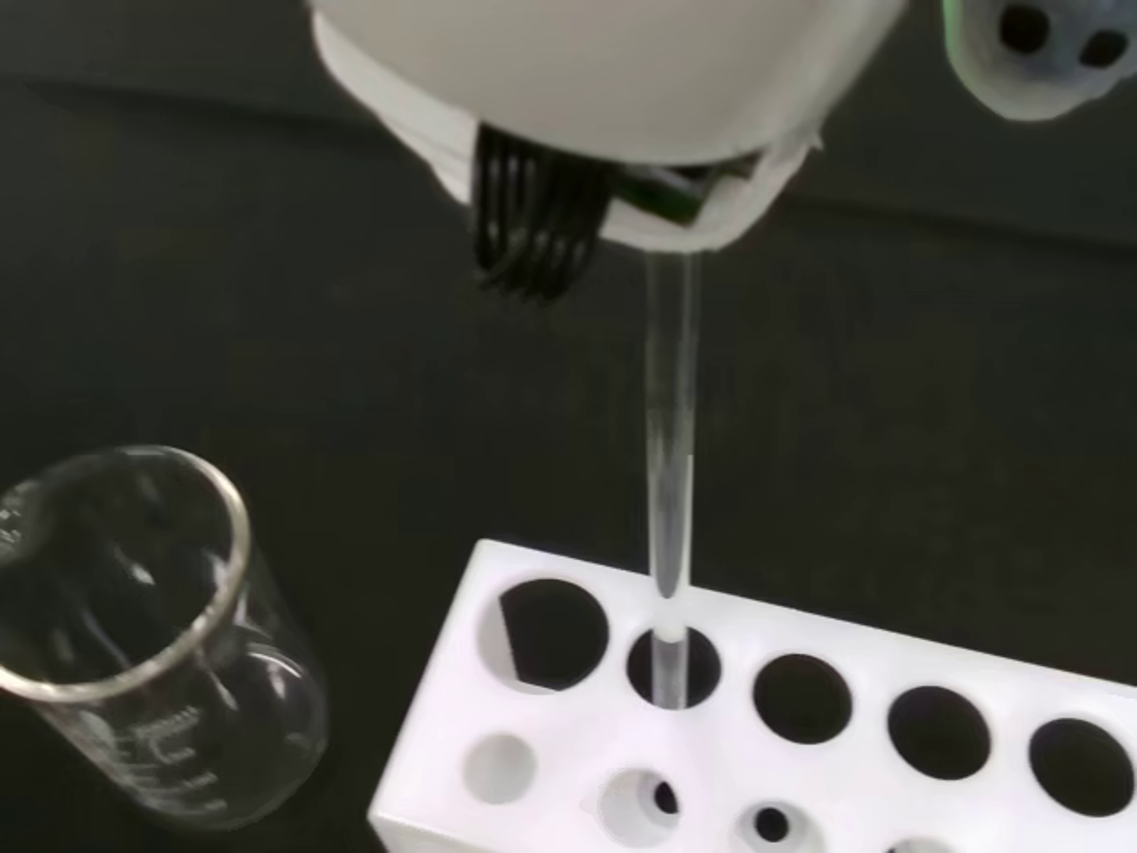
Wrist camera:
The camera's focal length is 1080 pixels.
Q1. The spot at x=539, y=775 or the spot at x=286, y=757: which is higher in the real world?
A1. the spot at x=539, y=775

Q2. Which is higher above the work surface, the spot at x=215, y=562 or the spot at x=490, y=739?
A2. the spot at x=490, y=739

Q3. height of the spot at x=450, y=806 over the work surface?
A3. 90mm

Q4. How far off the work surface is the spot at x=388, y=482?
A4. 0mm

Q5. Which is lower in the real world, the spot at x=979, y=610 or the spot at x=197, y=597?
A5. the spot at x=979, y=610

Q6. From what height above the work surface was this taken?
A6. 307mm

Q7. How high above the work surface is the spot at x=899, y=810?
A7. 90mm

